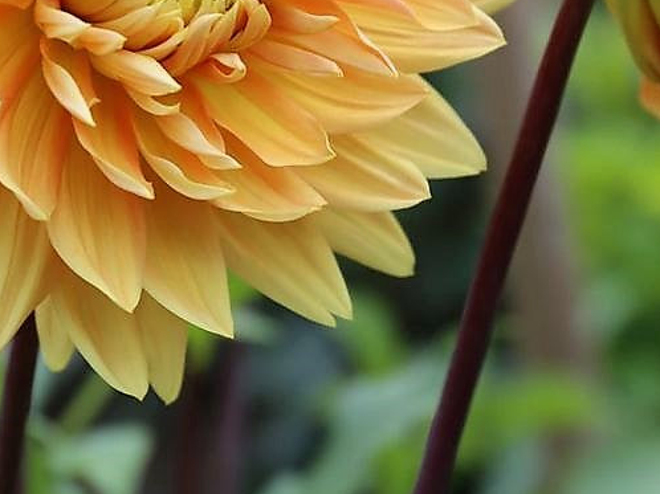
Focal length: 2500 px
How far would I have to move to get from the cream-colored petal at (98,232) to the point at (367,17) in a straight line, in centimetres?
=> Close to 5.5 centimetres.
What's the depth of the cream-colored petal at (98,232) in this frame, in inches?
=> Maybe 14.9 inches.
